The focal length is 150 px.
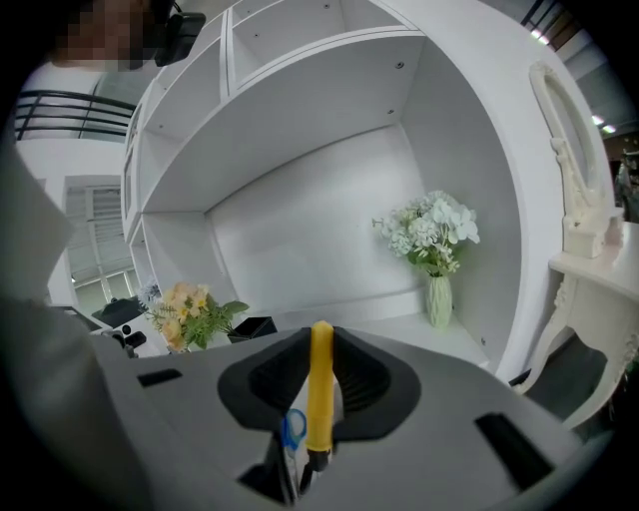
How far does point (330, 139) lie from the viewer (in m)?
0.33

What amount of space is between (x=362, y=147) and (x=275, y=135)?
21.6cm

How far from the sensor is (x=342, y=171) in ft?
1.17

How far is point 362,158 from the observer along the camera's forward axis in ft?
1.10

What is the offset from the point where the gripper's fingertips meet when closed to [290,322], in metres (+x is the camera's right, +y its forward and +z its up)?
(-0.099, 0.362, -0.173)

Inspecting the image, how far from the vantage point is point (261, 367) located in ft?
0.17

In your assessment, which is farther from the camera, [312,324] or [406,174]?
[312,324]

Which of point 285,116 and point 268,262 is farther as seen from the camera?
point 268,262

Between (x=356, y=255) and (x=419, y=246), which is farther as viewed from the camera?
(x=356, y=255)

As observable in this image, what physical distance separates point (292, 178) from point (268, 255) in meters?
0.24

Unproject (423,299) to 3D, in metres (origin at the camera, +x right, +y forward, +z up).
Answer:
(0.266, 0.342, -0.119)

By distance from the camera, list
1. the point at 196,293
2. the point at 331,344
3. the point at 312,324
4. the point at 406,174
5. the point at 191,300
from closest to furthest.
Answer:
1. the point at 331,344
2. the point at 191,300
3. the point at 196,293
4. the point at 406,174
5. the point at 312,324

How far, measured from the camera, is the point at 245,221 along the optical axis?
46.4 cm

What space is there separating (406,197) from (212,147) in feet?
1.44

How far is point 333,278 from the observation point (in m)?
0.42

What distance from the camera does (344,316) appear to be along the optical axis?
0.41 meters

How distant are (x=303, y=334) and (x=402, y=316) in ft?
1.19

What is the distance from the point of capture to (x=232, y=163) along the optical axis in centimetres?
29.0

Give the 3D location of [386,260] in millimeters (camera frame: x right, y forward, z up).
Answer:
(169, 374, -16)

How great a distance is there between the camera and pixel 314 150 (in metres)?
0.36

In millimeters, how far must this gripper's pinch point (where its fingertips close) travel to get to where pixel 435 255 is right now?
206

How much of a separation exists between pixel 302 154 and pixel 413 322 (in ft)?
1.72

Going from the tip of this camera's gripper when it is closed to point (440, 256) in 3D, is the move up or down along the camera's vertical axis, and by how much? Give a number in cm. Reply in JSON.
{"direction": "up", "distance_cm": 5.0}

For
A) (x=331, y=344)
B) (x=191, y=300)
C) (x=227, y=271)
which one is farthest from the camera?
(x=227, y=271)

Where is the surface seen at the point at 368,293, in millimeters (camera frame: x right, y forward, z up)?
(130, 402, -109)

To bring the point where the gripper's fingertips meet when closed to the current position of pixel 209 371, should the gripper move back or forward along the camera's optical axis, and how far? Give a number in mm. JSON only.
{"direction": "back", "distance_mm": 66}

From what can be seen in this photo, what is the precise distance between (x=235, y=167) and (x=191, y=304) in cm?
32.0
